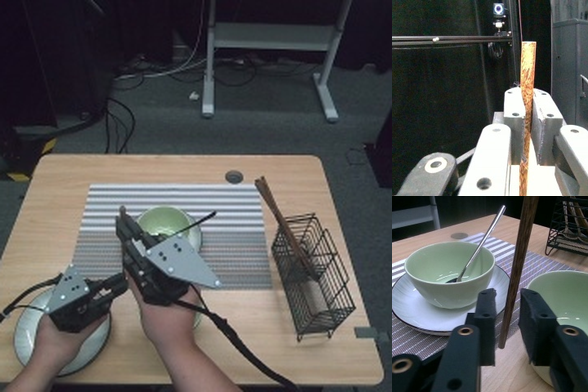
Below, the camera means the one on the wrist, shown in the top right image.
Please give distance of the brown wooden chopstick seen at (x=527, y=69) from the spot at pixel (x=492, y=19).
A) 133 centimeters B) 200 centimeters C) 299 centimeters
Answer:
A) 133 centimeters
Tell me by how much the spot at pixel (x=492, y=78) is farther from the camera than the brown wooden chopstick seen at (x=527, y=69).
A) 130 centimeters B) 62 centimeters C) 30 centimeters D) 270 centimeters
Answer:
A) 130 centimeters
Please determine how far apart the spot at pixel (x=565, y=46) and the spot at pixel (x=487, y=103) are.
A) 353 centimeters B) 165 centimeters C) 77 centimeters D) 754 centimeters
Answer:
C) 77 centimeters
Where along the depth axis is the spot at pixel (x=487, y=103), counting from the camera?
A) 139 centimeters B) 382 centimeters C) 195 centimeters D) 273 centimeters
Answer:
A) 139 centimeters
